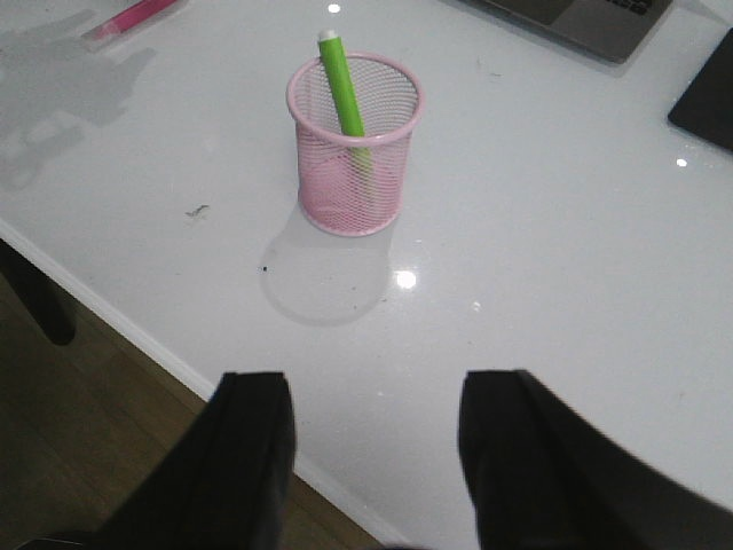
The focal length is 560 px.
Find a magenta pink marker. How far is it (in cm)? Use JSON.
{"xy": [89, 37], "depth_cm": 53.4}
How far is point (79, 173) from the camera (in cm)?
44.0
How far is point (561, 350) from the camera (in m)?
0.375
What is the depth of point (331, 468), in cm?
32.6
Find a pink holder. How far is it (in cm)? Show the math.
Position in the image: (352, 177)
Endpoints: (298, 151), (409, 138)
Apparent span = sqrt((409 - 298)**2 + (151 - 138)**2) = 112 px
True span ~ 7.3 cm
Distance from the camera = focal length * true span / apparent span = 560 * 7.3 / 112 = 36.5 cm
